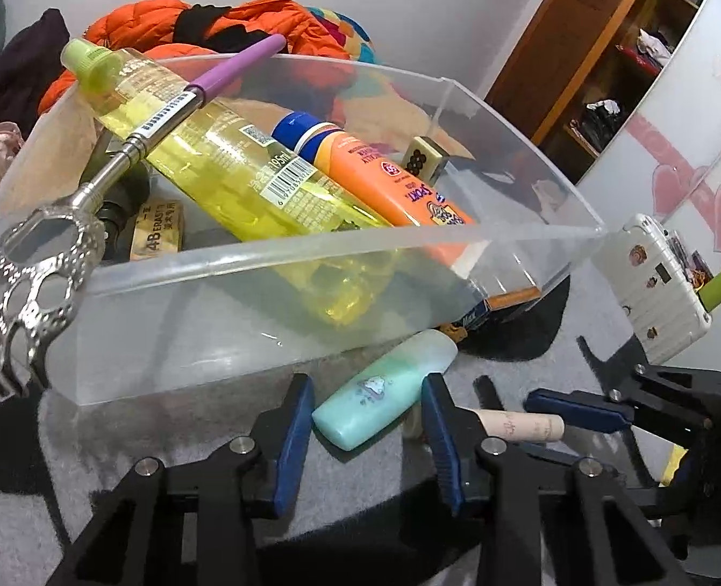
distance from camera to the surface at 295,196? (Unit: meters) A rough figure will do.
It's about 0.11 meters away.
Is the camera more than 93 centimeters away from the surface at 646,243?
No
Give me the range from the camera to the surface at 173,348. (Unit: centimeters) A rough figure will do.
Close to 8 centimeters.
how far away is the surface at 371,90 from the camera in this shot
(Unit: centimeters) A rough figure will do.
That's 19 centimeters.
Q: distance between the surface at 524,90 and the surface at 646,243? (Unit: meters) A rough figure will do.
About 1.73 meters apart.
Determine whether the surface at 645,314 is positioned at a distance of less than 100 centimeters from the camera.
Yes
